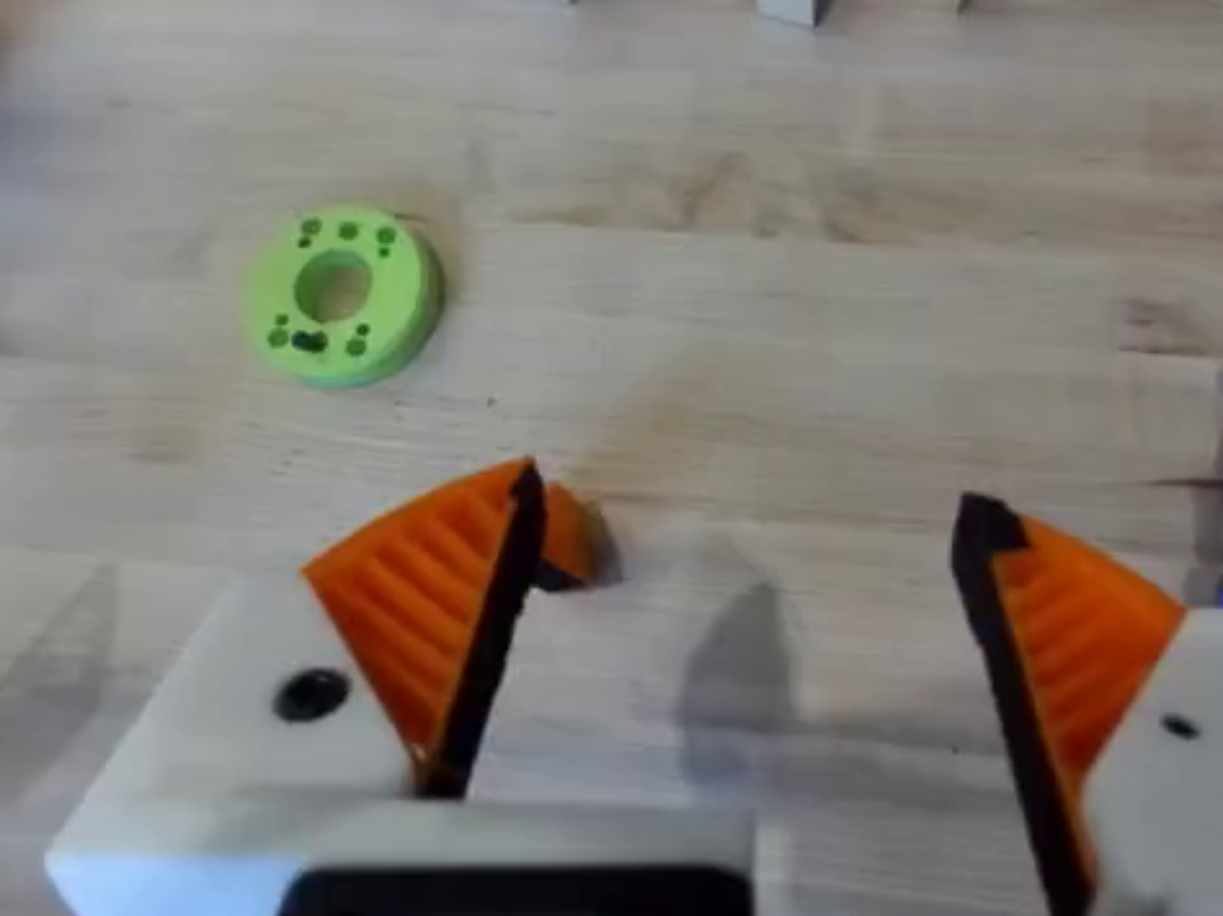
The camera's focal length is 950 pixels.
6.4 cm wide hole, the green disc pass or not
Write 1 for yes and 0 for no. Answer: 0
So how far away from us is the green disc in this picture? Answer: around 46.0 cm
